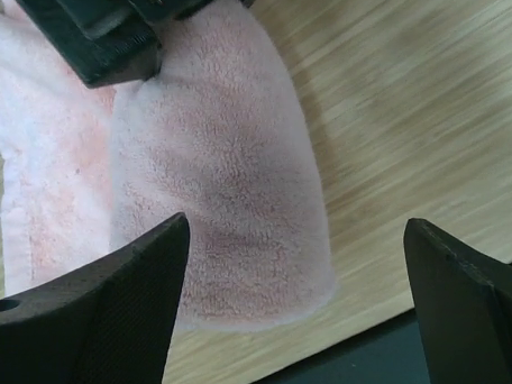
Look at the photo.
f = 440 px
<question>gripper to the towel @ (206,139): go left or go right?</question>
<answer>left</answer>
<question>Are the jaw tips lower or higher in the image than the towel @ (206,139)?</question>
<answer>lower</answer>
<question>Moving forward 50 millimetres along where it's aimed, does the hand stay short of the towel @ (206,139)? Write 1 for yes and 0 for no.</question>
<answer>0</answer>
